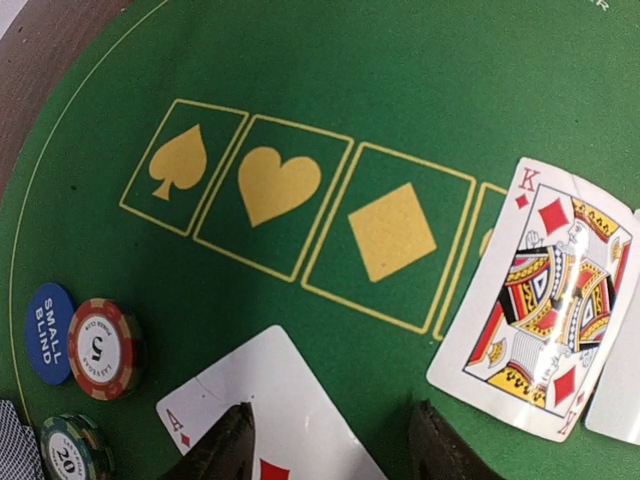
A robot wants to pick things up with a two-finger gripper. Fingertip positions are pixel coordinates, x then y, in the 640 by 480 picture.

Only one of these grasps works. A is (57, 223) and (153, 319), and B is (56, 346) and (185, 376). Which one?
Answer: B

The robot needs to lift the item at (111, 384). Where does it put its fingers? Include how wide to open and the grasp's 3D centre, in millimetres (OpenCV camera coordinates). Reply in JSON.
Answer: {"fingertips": [[106, 273], [120, 424]], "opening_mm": 62, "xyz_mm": [-88, 40, 111]}

